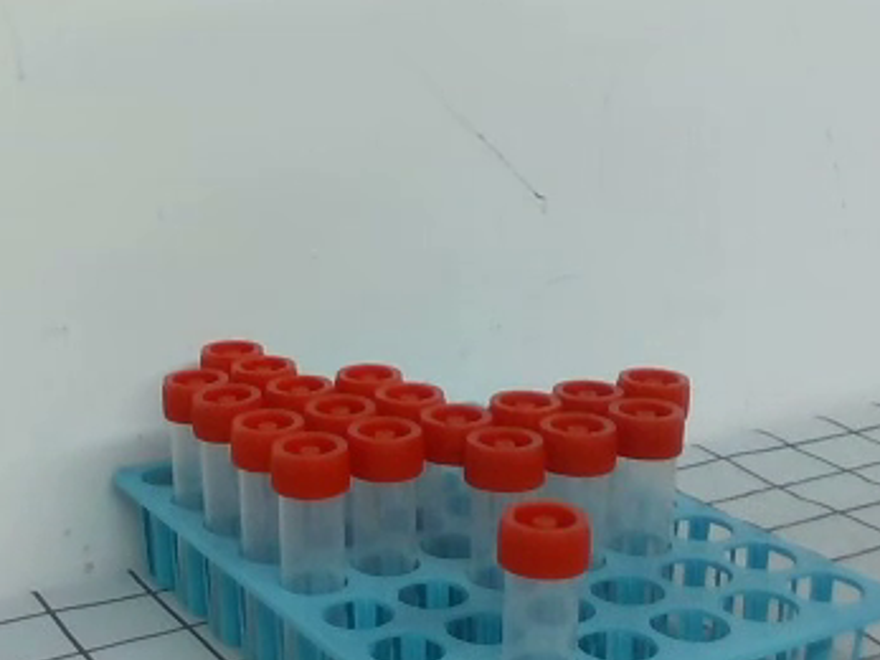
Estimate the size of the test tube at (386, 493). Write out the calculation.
Actual size ≈ 6.1 cm
Opposite edges: (386, 417), (386, 574)
Size in the image = 574 - 417 = 157 px
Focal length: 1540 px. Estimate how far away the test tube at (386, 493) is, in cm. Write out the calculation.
Depth = focal length * actual size / size in the image = 1540 * 6.1 / 157 = 59.8 cm
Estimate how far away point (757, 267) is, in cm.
83.5
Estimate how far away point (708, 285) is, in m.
0.824
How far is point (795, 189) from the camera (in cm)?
83.0
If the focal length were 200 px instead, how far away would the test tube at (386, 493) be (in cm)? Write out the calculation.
Depth = focal length * actual size / size in the image = 200 * 6.1 / 157 = 7.8 cm
